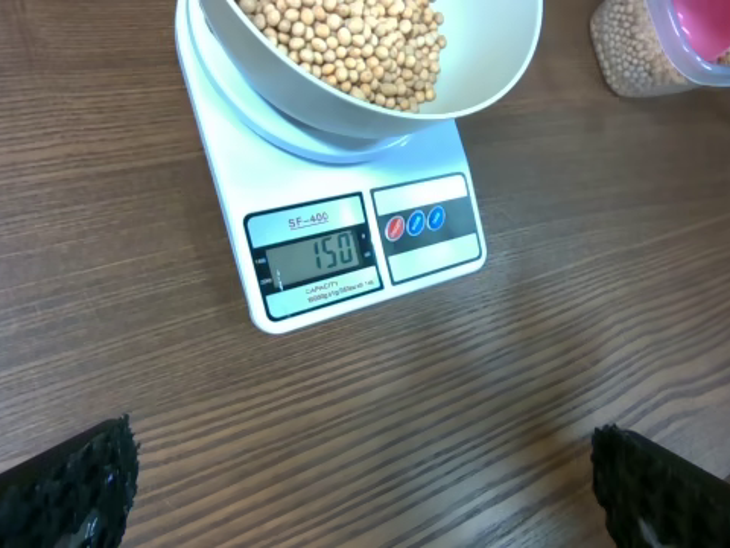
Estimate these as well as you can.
(1) how long the grey display is?
Options: 2.3 centimetres | 4.8 centimetres | 1.1 centimetres | 0.5 centimetres
Solution: 4.8 centimetres
(2) how wide the grey display is (centimetres)?
Solution: 2.0 centimetres
(3) How far is the pink scoop from where the picture was taken?
Options: 20.4 centimetres | 6.0 centimetres | 37.6 centimetres | 11.1 centimetres
Solution: 37.6 centimetres
(4) What's the depth to the grey display?
Options: 15.2 centimetres | 26.2 centimetres
Solution: 26.2 centimetres
